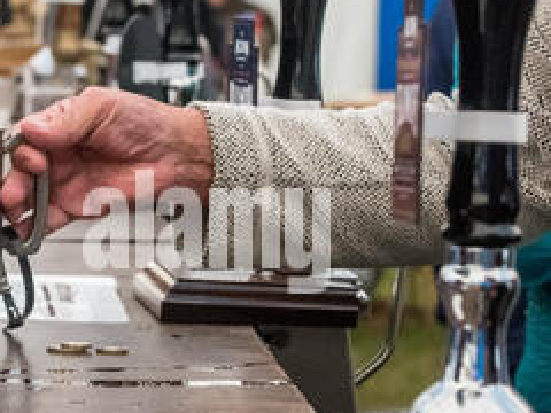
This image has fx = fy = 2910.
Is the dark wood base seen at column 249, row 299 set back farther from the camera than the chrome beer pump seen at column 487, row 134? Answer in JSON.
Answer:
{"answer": true}
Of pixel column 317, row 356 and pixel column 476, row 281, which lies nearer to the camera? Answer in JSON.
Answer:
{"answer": "pixel column 476, row 281"}
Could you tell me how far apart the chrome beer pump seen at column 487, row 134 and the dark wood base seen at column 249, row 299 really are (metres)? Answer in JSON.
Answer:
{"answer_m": 0.63}
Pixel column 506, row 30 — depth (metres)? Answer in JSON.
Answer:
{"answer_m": 1.82}
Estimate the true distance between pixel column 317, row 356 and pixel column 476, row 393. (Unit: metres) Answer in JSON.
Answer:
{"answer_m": 0.66}
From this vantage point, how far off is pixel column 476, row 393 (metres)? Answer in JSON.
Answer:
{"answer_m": 1.81}
